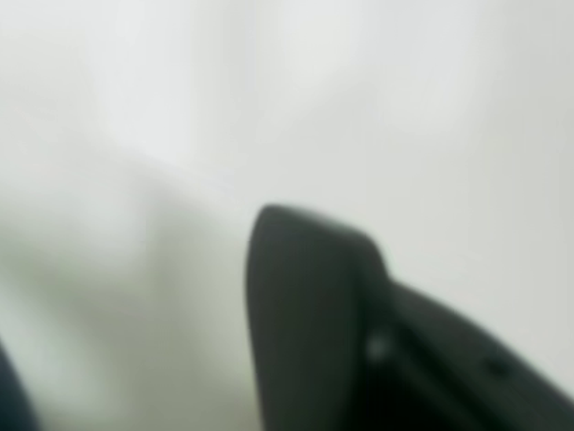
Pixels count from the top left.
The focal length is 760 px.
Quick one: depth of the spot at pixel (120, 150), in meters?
It's 0.143 m away.
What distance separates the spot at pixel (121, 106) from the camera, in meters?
Close to 0.145 m.
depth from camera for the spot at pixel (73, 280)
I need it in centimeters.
About 13.7 cm from the camera.
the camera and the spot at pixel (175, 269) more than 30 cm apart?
No.
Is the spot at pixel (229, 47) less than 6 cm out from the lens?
No.
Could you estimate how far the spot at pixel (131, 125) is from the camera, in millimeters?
144 mm, roughly.
